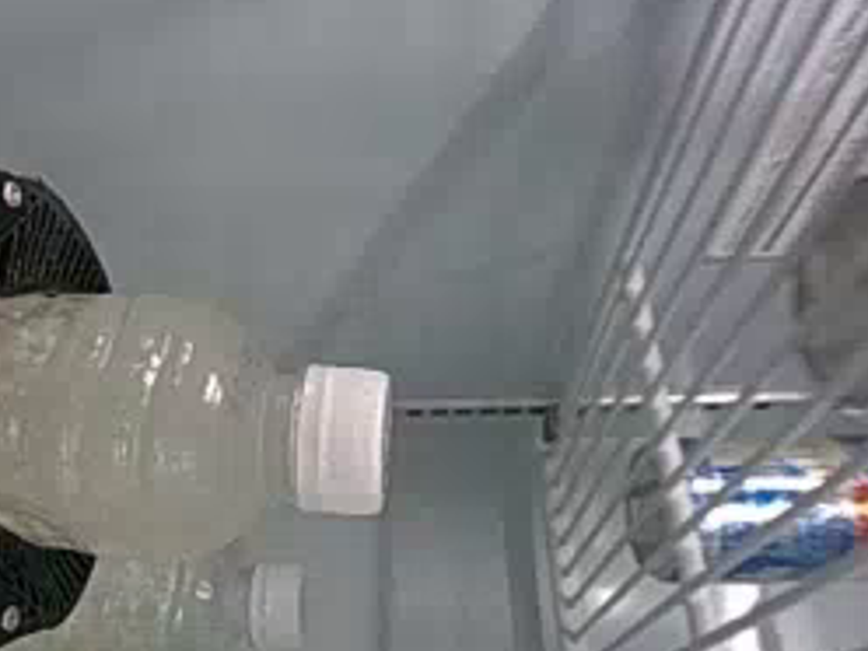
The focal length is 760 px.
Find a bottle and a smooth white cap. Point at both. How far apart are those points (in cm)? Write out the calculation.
Bottle: at (85, 418), depth ≈ 13.8 cm
Smooth white cap: at (344, 421), depth ≈ 14.9 cm
Offset in the image plane ≈ 4.7 cm
Depth offset = 14.9 - 13.8 = 1.1 cm
Straight-line distance = √(offset in the image plane² + depth offset²) = √(4.7² + 1.1²) = 4.8 cm
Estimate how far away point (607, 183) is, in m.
0.285
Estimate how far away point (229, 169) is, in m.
0.281
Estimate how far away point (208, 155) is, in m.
0.275
